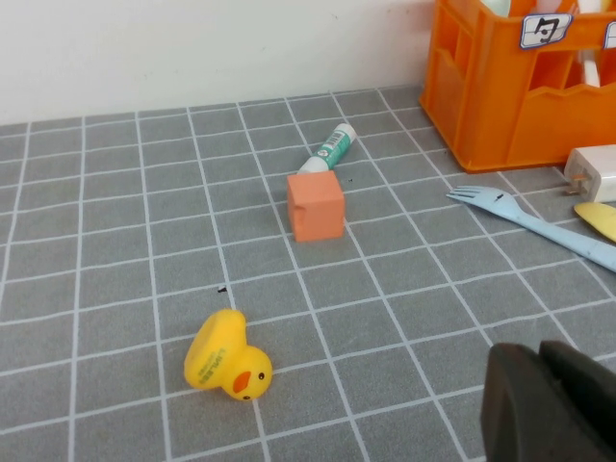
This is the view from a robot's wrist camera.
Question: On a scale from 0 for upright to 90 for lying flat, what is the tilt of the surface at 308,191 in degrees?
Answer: 88 degrees

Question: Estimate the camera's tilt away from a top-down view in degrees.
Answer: 50 degrees

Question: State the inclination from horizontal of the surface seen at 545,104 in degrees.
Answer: 89 degrees

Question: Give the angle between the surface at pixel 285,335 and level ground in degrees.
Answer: 0 degrees

